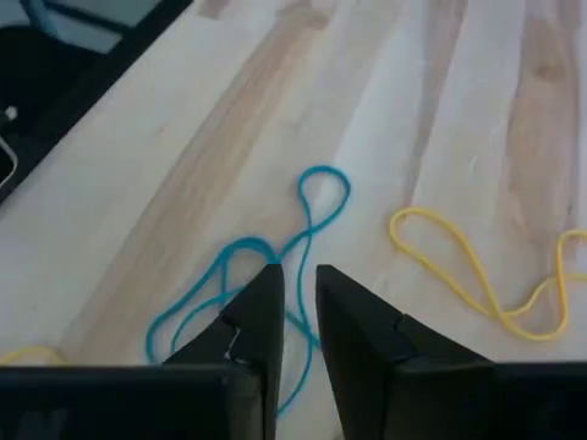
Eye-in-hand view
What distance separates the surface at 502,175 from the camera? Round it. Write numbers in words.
nine inches

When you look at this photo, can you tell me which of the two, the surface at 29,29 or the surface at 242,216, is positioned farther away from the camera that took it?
the surface at 29,29

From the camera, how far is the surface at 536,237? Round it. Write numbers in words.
eight inches

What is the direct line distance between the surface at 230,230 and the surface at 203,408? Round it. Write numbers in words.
six inches

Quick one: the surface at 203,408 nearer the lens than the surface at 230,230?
yes

